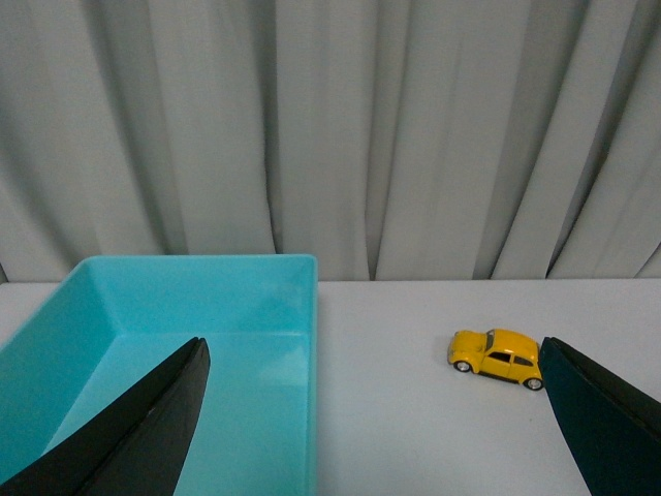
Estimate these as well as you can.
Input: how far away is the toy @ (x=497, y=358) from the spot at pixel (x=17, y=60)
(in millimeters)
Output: It's about 579 millimeters.
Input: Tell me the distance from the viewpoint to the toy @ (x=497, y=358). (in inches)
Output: Looks like 16 inches.
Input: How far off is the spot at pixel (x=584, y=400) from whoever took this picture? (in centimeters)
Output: That's 8 centimeters.
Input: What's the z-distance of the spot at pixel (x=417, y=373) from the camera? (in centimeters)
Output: About 43 centimeters from the camera.
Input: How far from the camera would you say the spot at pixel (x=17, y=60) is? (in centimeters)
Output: I'd say 42 centimeters.
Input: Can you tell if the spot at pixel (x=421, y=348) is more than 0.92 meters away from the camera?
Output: No.
